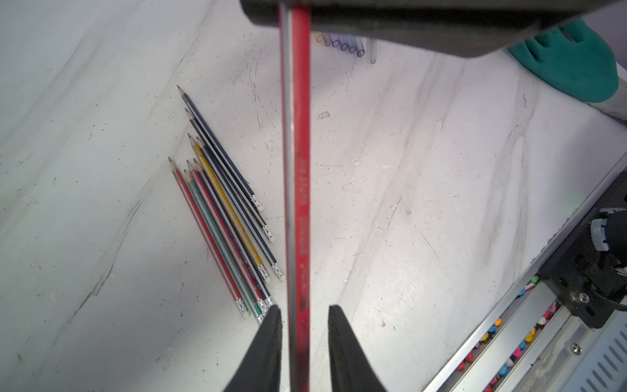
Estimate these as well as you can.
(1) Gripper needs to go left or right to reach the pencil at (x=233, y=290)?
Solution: left
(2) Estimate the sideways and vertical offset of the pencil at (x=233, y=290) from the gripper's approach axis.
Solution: 7.6 centimeters to the left; 9.7 centimeters down
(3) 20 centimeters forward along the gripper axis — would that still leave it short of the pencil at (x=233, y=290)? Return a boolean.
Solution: False
